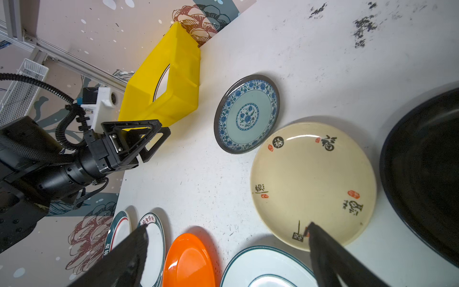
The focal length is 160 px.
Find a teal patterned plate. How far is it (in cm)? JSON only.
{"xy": [247, 111], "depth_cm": 32.2}
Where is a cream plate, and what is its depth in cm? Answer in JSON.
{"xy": [313, 181], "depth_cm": 21.5}
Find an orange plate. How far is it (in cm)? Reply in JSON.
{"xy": [188, 268], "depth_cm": 31.1}
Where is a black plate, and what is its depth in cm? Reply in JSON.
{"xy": [419, 153], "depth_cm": 15.3}
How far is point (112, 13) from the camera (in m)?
0.486
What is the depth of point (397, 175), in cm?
15.5
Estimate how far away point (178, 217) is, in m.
0.377
